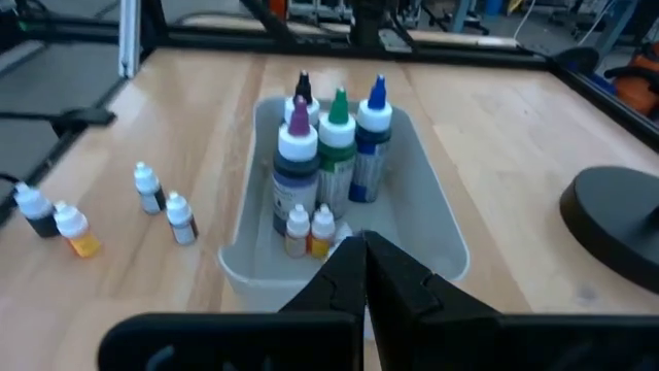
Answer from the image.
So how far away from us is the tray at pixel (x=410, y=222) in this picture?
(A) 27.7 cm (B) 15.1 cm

(A) 27.7 cm

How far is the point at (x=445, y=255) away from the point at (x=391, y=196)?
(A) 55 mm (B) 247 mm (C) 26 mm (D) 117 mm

(D) 117 mm

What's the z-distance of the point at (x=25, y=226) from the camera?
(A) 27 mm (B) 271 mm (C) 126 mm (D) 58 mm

(B) 271 mm

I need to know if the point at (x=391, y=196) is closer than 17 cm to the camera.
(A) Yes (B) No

(B) No

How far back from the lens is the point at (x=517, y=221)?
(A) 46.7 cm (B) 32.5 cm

(B) 32.5 cm

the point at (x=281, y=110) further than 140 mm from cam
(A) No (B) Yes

(B) Yes

